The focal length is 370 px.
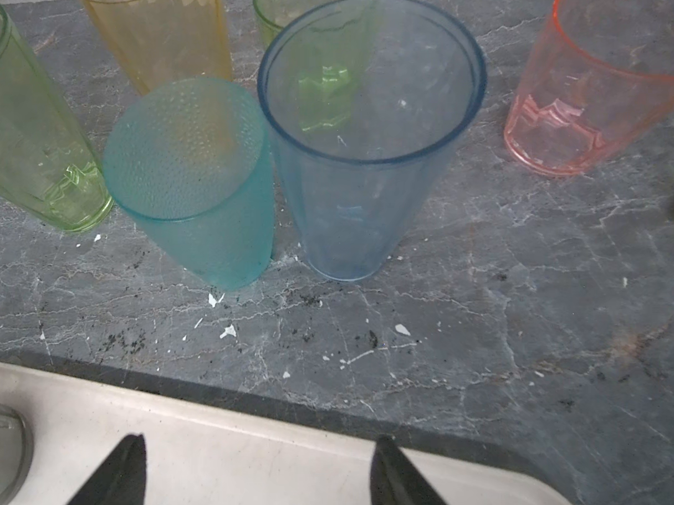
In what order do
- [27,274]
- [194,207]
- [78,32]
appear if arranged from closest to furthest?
[194,207]
[27,274]
[78,32]

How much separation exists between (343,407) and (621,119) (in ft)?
0.701

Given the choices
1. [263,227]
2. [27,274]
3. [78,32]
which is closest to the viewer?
[263,227]

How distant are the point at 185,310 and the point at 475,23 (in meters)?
0.342

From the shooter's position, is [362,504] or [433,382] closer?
[362,504]

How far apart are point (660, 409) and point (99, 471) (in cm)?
27.6

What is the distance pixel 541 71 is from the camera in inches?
9.60

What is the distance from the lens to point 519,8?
36.8 centimetres

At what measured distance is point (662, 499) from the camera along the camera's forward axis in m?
0.225

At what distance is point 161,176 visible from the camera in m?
0.154

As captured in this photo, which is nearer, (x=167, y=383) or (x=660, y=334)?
(x=167, y=383)

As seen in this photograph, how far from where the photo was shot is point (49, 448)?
203 millimetres

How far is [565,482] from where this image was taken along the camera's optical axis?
0.735ft

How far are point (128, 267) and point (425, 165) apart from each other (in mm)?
224

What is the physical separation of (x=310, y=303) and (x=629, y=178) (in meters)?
0.230

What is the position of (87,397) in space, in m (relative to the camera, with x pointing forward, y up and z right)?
(0.215, -0.089, -0.161)

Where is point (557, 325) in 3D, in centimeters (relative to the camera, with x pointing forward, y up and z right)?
(25.6, -4.0, 12.6)

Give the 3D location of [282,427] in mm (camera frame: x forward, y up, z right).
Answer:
(212, -93, -32)

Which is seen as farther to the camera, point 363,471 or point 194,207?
point 363,471

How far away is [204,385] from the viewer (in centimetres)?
22.7

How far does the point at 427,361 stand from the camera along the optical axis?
0.796 ft

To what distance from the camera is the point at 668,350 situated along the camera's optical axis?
254mm

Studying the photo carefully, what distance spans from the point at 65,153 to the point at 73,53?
0.733ft
